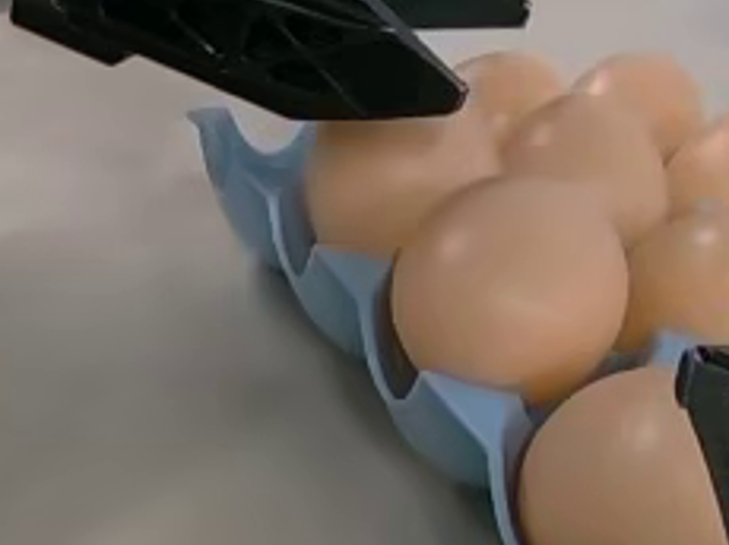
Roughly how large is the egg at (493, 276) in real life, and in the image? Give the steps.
Physical span: about 4.0 cm
Edges: (402, 250), (618, 313)
Apparent span = sqrt((618 - 402)^2 + (313 - 250)^2) = 225 px
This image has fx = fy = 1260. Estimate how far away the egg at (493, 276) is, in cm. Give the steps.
Distance = focal length * physical span / apparent span = 1260 * 4.0 / 225 = 22.4 cm
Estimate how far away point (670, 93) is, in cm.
33.9
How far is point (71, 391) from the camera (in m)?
0.259
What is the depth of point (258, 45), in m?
0.240
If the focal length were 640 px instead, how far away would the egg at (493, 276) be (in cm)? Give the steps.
Distance = focal length * physical span / apparent span = 640 * 4.0 / 225 = 11.4 cm
